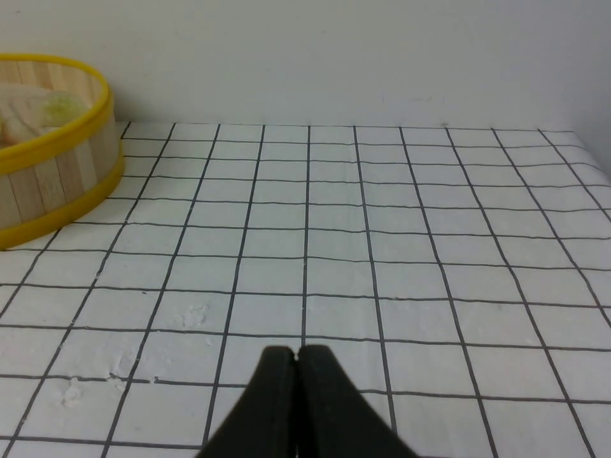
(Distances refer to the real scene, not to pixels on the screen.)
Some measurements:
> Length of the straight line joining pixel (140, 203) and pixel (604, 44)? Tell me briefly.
I'd say 45.6 centimeters.
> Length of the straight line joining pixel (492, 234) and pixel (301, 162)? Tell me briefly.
I'd say 18.5 centimeters.
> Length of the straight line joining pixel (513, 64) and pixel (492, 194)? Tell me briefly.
I'd say 15.9 centimeters.
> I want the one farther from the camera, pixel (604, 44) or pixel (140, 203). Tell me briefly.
It would be pixel (604, 44).
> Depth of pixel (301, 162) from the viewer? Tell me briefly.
Roughly 54.0 centimeters from the viewpoint.
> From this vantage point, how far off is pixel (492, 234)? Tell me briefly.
Roughly 44.6 centimeters from the viewpoint.
